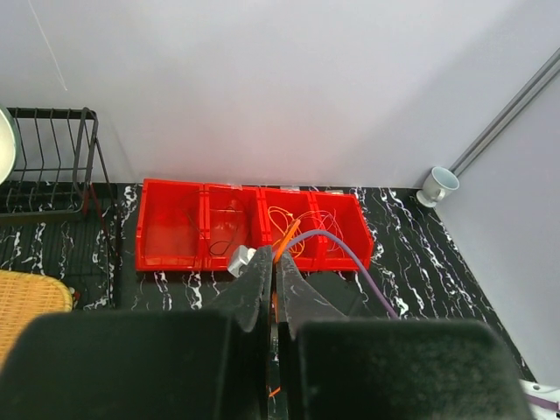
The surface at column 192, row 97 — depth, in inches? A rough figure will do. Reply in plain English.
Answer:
The z-distance from the camera to the surface at column 192, row 97 is 24 inches.
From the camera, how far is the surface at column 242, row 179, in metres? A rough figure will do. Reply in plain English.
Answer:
The camera is separated from the surface at column 242, row 179 by 0.84 metres.
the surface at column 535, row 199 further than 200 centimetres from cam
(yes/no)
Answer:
no
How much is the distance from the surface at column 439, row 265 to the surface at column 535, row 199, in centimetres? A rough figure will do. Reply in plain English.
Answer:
Going straight from the surface at column 439, row 265 to the surface at column 535, row 199 covers 27 centimetres.
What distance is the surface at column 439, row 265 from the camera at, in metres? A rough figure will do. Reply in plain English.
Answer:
The surface at column 439, row 265 lies at roughly 0.87 metres from the camera.
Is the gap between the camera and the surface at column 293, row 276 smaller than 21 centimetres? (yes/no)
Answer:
yes
